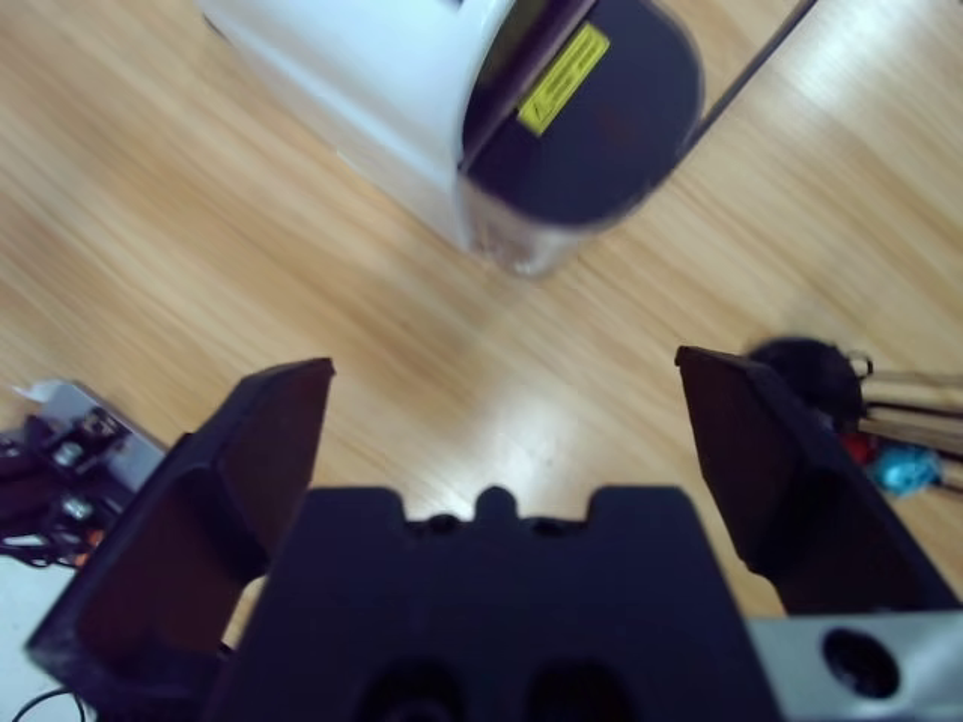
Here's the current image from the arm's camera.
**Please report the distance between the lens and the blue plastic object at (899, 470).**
0.229 metres

